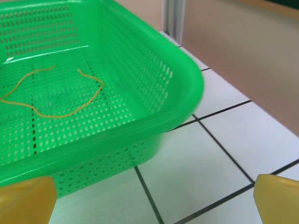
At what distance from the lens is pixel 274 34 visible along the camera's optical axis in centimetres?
29.2

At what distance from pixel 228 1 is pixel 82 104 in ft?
1.006

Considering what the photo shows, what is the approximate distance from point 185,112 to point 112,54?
252 millimetres

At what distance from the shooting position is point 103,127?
0.826ft

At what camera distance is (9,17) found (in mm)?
347

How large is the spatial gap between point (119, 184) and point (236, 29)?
12.66 inches

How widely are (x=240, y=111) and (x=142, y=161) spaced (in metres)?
0.158

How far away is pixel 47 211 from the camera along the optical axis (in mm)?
88

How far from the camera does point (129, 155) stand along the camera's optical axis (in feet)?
0.589

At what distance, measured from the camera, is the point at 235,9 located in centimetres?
34.6

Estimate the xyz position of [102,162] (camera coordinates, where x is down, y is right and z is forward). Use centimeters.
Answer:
(4.2, -3.9, 16.6)

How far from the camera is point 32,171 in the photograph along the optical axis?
10.9cm

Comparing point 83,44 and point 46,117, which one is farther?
point 83,44

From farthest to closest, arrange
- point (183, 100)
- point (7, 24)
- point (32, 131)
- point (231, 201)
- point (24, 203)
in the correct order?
point (7, 24) → point (32, 131) → point (231, 201) → point (183, 100) → point (24, 203)

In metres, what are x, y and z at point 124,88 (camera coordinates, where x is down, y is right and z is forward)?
(-0.035, -0.037, 0.304)

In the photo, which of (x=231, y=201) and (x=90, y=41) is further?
(x=90, y=41)

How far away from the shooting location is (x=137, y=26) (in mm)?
256
